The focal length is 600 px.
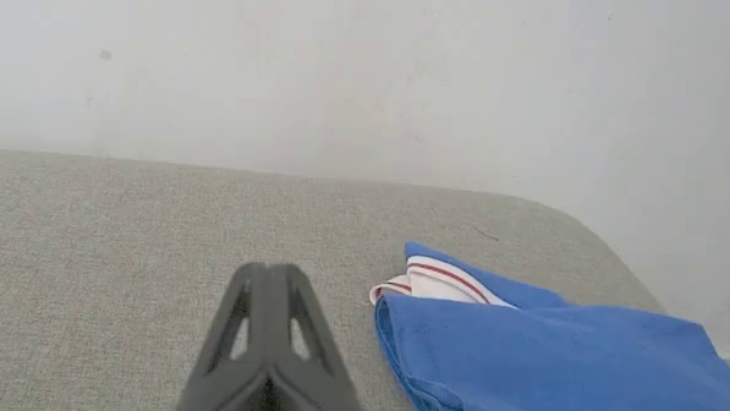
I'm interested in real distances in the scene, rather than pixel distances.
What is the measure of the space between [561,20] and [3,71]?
0.54m

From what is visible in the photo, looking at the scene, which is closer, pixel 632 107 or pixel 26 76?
pixel 26 76

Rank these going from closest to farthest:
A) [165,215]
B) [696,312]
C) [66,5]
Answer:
[165,215] < [66,5] < [696,312]

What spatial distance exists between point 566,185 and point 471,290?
1.228 feet

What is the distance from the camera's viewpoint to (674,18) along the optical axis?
61.6cm

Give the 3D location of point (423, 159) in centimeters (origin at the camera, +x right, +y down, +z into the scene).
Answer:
(6.0, -4.9, 66.6)

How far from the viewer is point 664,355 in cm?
36.0

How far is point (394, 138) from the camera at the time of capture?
64.5 cm

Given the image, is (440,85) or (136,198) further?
(440,85)

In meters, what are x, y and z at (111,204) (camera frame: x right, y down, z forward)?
(-0.174, 0.000, 0.394)

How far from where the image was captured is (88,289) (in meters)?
0.31

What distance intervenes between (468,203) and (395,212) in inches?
3.13

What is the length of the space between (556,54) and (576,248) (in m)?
0.22

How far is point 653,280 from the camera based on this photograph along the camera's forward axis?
2.645 ft

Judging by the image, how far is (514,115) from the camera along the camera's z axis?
2.135 feet

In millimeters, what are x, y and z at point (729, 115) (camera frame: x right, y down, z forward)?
(378, -95, 687)

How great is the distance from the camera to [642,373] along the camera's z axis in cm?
33.1

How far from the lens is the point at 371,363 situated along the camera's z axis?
32.1 cm

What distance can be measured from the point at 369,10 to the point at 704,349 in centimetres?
37.7

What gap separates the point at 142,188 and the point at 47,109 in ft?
0.77

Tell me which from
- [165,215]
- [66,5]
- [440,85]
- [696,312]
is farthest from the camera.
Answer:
[696,312]

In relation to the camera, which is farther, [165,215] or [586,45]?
[586,45]

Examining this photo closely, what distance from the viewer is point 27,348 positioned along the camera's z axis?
0.889ft
